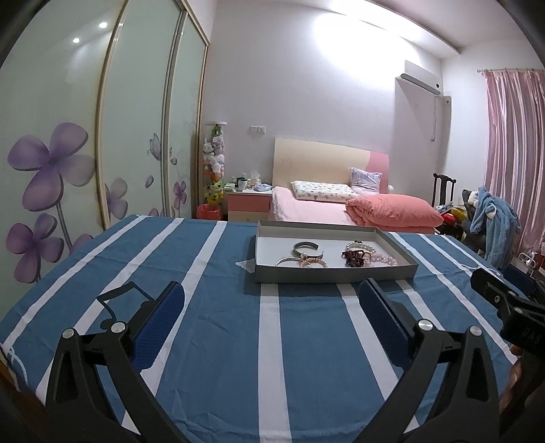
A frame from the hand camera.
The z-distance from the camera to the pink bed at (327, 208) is 178.6 cm.
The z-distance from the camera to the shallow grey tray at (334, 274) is 32.8 cm.
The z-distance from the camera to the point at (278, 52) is 187.0 cm.
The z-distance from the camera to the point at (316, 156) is 225.4 cm.
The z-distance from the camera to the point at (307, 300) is 29.5 cm.
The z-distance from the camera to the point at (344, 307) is 28.0 cm.
